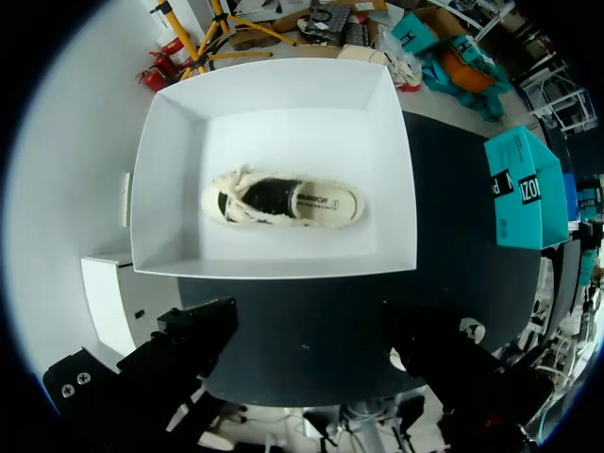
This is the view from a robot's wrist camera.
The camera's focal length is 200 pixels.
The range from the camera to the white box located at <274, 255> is 0.343 m.
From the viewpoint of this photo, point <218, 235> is 0.341 m away.
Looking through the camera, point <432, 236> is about 0.348 m away.
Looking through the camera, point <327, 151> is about 0.340 m away.
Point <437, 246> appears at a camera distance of 0.348 m.
